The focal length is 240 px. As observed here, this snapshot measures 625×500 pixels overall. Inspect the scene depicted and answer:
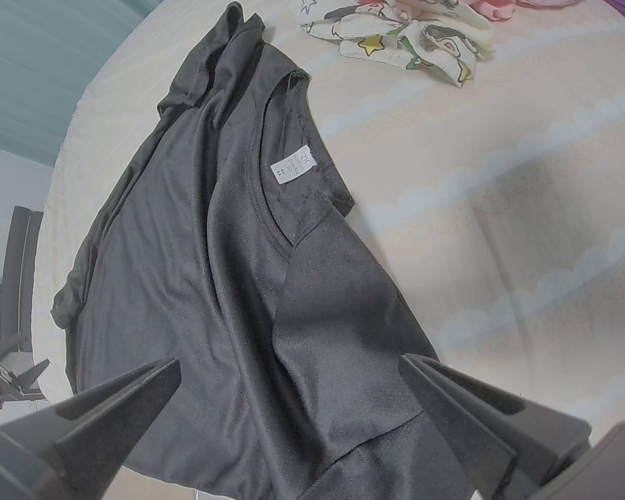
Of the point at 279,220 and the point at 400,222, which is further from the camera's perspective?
the point at 279,220

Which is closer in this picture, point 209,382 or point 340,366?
point 340,366

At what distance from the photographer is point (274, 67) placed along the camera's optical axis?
18.0 centimetres

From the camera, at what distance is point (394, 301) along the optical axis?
0.425 ft

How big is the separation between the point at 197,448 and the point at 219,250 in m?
0.175

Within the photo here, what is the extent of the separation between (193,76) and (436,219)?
0.281 meters

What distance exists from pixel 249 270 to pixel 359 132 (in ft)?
0.412

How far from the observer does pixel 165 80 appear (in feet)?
0.978

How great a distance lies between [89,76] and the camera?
3.002 feet

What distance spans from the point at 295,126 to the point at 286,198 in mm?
61

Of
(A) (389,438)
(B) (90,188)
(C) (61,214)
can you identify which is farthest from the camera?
(C) (61,214)

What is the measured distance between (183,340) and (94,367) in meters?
0.230

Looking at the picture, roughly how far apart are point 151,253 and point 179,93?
18.9 cm

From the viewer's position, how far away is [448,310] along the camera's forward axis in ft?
0.404

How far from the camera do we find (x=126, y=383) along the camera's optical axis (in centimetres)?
5.6

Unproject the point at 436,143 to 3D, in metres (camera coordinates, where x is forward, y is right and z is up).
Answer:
(0.138, 0.080, 0.066)

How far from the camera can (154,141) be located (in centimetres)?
25.1

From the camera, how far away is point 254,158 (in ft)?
0.596

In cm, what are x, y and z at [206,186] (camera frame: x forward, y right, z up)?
(20.2, -9.6, 5.8)

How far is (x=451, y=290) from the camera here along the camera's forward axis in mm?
125

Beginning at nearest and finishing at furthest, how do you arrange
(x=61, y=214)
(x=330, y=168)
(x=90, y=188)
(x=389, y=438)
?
(x=389, y=438) → (x=330, y=168) → (x=90, y=188) → (x=61, y=214)

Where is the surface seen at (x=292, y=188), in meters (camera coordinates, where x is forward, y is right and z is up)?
(0.168, -0.014, 0.044)

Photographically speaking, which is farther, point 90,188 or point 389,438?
point 90,188
